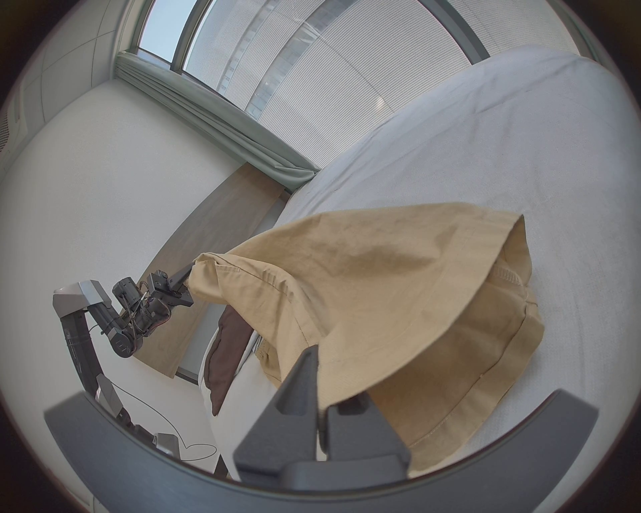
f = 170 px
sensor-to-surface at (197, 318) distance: 0.753 m
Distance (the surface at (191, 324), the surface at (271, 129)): 1.372 m
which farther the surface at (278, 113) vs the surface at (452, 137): the surface at (278, 113)
